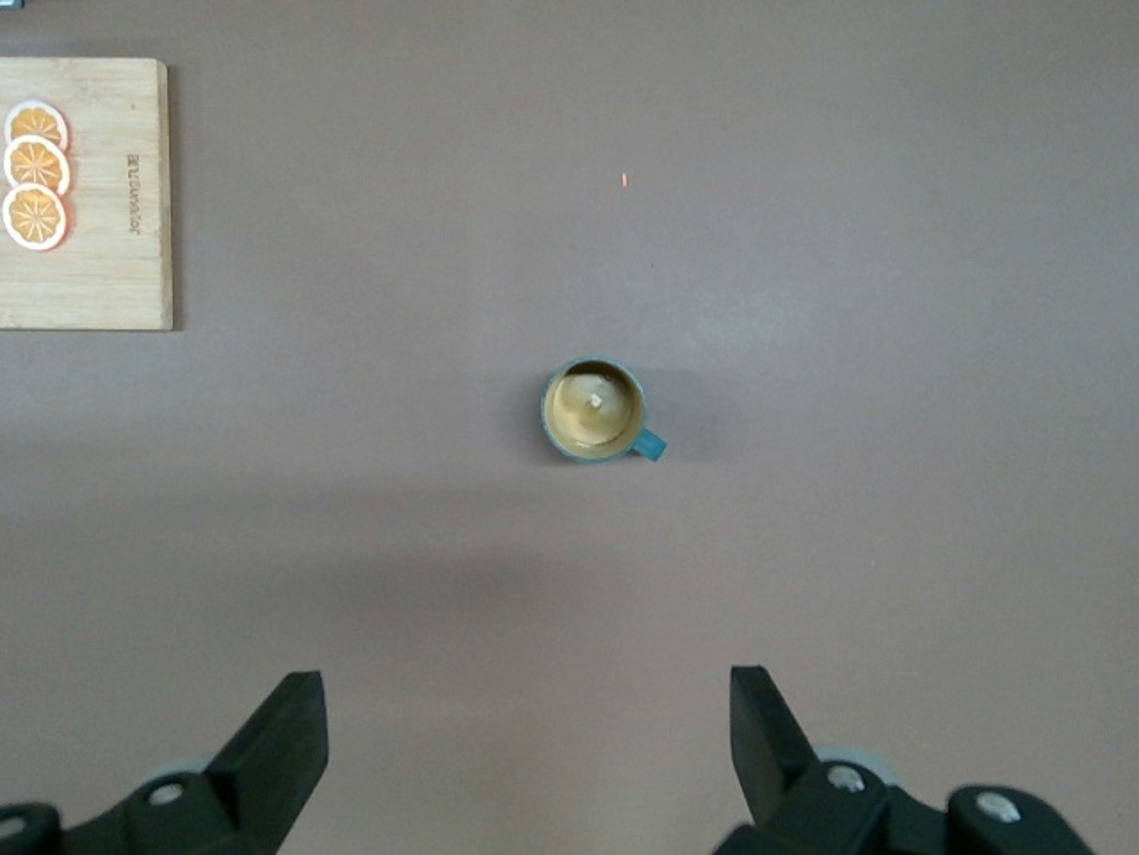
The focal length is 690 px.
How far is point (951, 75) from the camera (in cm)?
58.3
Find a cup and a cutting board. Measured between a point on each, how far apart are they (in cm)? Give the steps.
Cup: pixel (595, 410), depth ≈ 61.3 cm
Cutting board: pixel (104, 280), depth ≈ 60.8 cm
Gap in the image plane ≈ 45.3 cm
Depth gap = 61.3 − 60.8 = 0.5 cm
Straight-line distance = √(gap in the image plane² + depth gap²) = √(45.3² + 0.5²) = 45.3 cm
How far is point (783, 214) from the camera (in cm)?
59.8
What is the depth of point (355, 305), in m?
0.62
